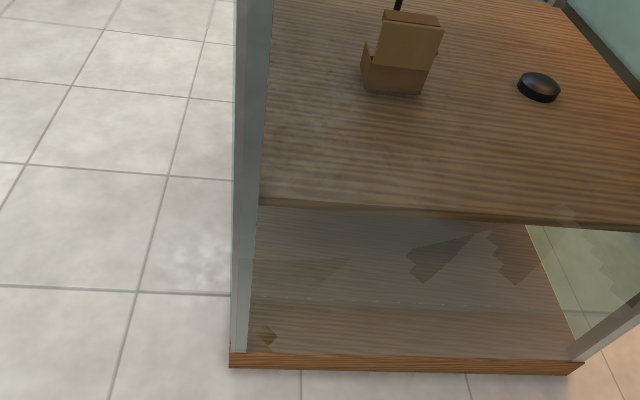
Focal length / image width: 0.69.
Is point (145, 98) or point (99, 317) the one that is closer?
point (99, 317)

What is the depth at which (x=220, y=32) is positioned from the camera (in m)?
2.945

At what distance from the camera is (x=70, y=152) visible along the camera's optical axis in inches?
80.33

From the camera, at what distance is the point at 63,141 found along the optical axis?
207.9cm

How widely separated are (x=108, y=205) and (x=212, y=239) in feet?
1.531

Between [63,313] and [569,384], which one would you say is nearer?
[63,313]

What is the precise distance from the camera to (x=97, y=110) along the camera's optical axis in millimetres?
2256

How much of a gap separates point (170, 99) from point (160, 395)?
1552 millimetres

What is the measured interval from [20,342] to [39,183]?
72.4 cm

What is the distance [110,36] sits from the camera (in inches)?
106.92

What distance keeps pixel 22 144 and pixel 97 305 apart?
3.125 ft

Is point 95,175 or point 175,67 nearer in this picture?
point 95,175

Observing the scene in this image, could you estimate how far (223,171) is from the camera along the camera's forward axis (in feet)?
6.919

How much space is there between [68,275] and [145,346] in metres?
0.417

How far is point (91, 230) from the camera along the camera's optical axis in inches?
70.14

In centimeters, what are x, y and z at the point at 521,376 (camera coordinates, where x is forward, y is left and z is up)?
(164.9, -74.3, -65.1)

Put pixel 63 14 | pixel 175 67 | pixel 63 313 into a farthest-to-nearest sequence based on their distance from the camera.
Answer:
pixel 63 14 > pixel 175 67 > pixel 63 313

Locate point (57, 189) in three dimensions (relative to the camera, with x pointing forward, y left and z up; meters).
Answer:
(1.890, 1.109, 0.044)

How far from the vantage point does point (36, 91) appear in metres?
2.281

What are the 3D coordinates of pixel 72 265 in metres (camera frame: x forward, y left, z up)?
(1.668, 0.923, -0.244)

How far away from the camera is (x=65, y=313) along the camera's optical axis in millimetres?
1543

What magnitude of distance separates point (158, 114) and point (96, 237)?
0.803 meters

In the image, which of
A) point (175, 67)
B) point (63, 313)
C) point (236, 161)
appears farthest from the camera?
point (175, 67)
